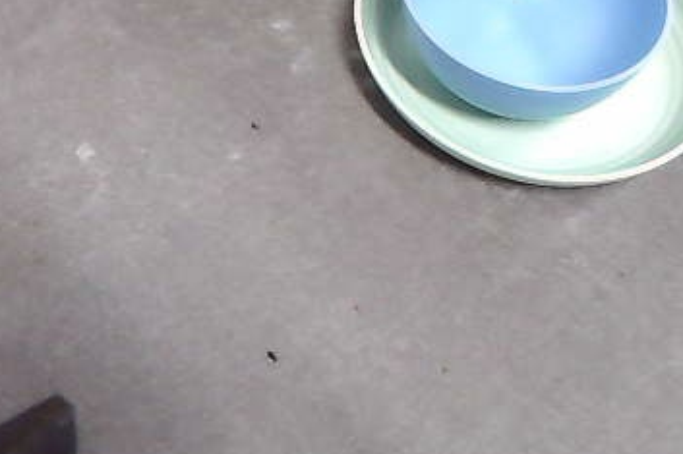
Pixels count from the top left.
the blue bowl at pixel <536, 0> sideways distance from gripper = Right by 3 in
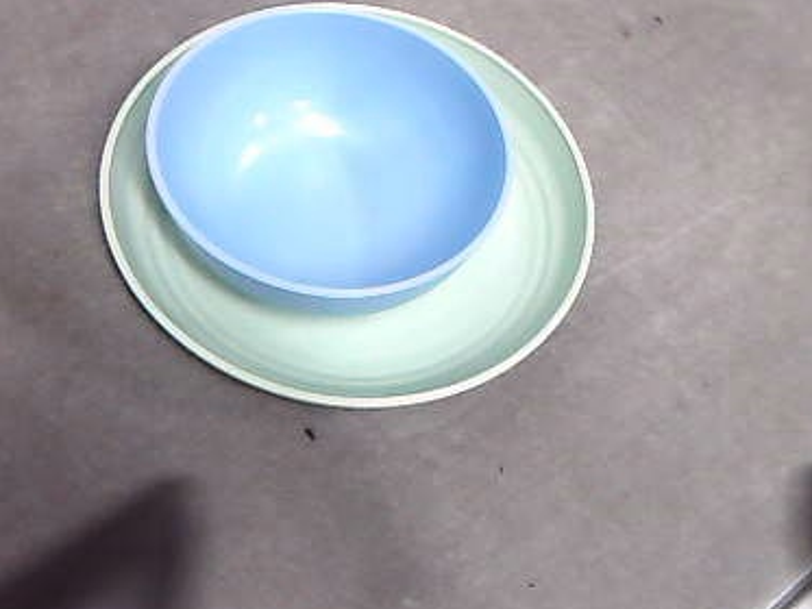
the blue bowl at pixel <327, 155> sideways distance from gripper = Left by 3 in
